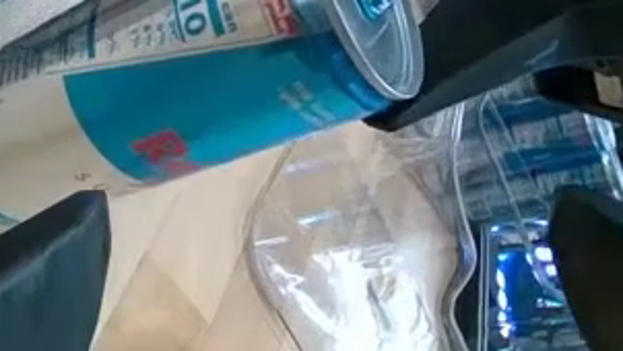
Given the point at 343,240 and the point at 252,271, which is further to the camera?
the point at 343,240

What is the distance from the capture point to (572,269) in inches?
4.21

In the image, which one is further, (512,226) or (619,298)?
(512,226)

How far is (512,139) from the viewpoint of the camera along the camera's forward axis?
51.6 cm

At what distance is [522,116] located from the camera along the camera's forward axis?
50.4 centimetres

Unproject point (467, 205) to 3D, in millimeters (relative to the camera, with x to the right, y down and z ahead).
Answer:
(127, 23, 569)

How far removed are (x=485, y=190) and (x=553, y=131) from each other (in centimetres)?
7.5

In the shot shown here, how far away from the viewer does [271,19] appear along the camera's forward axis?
0.425 feet

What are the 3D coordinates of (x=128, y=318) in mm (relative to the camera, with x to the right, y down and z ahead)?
(-67, 52, 247)

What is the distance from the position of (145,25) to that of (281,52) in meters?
0.034

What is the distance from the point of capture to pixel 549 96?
223 mm

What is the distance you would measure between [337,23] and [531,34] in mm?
59

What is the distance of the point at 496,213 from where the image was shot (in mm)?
567

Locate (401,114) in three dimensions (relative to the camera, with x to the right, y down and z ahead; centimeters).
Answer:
(2.0, -1.4, 15.6)

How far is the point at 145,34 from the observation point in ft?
0.472

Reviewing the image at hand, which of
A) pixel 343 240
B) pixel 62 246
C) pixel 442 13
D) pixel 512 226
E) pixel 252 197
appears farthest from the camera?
pixel 512 226

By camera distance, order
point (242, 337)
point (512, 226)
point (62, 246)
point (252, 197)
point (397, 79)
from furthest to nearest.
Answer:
point (512, 226), point (252, 197), point (242, 337), point (397, 79), point (62, 246)

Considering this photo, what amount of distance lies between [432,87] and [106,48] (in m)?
0.076

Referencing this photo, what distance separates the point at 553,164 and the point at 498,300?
12.0 centimetres

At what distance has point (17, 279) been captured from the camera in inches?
2.98

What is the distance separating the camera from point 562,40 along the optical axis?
0.165 meters

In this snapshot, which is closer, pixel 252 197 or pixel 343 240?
pixel 252 197

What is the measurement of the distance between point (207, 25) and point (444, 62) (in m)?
0.061
